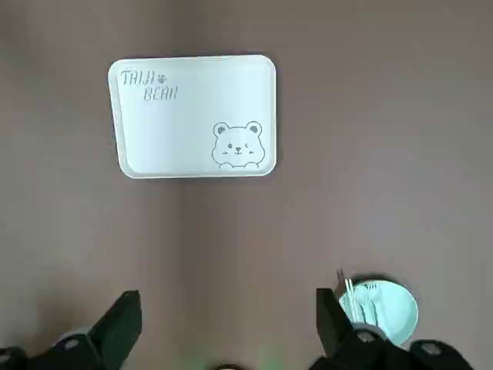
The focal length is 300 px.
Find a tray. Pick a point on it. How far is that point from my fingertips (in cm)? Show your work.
Where the fingertips would meet: at (231, 290), depth ≈ 15.6 cm
Tray: at (192, 116), depth ≈ 56.5 cm
Forward = object depth - fingertip depth = 56.5 - 15.6 = 40.9 cm
Right of the fingertips ≈ -9.5 cm
Down from the fingertips ≈ -18.8 cm
Straight-line distance = √(forward² + right² + down²) = √(40.9² + (-9.5)² + (-18.8)²) = 46.0 cm
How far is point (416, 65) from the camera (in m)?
0.532
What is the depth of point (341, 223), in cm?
61.1
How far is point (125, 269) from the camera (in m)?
0.650
